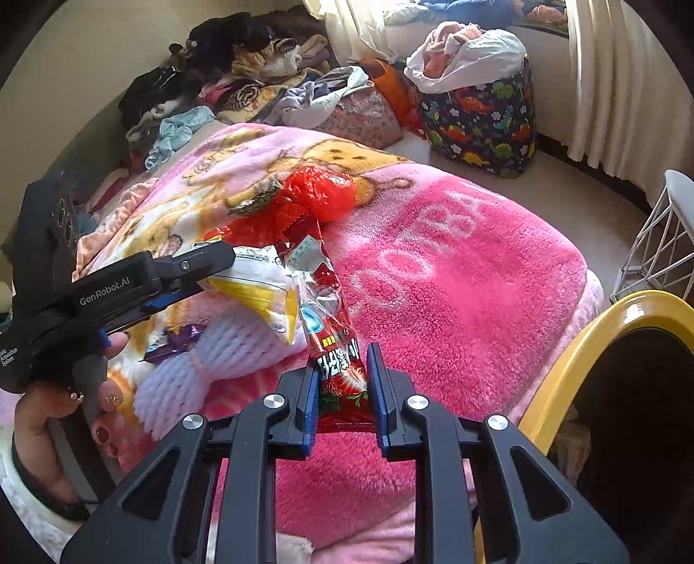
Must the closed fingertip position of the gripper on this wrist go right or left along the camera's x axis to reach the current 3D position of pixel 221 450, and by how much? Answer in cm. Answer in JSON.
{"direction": "left", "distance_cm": 3.7}

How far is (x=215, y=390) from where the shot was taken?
174 mm

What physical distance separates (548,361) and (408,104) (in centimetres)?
159.0

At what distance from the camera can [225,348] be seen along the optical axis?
0.160 m

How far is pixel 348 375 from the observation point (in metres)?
0.099

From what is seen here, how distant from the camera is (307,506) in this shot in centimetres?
11.4

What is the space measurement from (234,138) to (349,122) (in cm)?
74.3

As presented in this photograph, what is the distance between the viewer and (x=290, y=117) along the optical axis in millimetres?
1069

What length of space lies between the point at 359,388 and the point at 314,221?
3.30 inches

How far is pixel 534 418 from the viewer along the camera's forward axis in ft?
0.290

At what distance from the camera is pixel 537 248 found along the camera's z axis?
172 millimetres

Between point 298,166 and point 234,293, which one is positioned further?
point 298,166

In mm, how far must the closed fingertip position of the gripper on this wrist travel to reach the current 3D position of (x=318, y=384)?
37

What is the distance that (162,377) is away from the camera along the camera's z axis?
141mm

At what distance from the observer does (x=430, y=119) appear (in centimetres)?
92.0

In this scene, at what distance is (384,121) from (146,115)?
4.434 ft

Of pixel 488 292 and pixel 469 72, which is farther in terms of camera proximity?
pixel 469 72

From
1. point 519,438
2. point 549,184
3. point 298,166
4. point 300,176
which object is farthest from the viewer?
point 549,184

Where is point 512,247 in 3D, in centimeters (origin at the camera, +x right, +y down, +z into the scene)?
(13.1, -2.9, 17.7)

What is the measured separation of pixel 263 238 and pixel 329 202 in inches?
2.56

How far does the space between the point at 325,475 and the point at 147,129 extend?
1.663m

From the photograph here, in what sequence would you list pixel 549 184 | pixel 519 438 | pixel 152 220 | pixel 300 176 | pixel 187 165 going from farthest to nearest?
pixel 549 184 → pixel 187 165 → pixel 152 220 → pixel 300 176 → pixel 519 438

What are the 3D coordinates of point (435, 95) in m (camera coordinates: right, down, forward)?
(0.339, -0.714, 0.770)

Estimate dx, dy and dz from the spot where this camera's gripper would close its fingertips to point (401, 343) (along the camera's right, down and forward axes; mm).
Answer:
(34, 0, 33)

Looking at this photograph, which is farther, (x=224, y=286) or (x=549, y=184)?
(x=549, y=184)

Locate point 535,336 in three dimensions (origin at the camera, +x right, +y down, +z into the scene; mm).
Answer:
(126, 34, 141)

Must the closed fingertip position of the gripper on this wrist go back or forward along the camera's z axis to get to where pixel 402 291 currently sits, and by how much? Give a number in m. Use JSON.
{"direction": "forward", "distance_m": 0.052}
